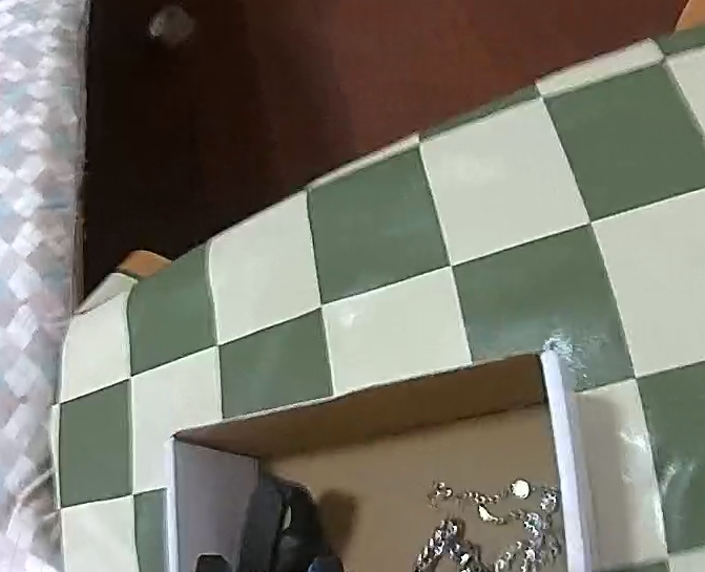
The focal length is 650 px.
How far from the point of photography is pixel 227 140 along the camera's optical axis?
111.4 cm

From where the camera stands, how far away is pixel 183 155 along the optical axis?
3.792 ft

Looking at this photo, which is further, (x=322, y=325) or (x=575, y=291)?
(x=322, y=325)

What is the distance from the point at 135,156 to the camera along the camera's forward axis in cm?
122.4

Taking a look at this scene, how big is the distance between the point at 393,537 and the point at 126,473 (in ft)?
0.628

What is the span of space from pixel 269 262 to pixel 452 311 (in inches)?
4.81

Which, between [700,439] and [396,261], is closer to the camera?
[700,439]

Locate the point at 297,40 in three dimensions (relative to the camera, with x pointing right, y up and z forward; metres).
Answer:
(-0.087, 0.454, 1.129)

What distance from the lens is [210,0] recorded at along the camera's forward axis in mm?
1316

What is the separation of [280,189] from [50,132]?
1.436 feet

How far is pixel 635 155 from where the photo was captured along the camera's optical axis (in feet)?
1.013

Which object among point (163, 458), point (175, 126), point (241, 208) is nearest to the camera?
point (163, 458)

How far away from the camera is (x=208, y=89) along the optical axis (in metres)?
1.193

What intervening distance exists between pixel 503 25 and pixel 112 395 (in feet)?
2.683

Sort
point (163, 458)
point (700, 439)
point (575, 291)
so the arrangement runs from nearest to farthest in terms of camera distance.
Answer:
point (700, 439) < point (575, 291) < point (163, 458)

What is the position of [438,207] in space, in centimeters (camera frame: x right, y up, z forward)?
(4.7, 4.4, 35.1)

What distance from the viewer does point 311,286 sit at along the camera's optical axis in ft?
1.215

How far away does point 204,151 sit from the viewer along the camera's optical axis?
1.132m

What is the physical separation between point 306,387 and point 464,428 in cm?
9.4

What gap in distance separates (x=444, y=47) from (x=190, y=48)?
57.7 cm

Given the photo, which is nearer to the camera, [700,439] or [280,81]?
[700,439]

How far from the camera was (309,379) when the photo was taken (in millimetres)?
350

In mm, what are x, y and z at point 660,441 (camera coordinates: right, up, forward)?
(138, -62, 259)
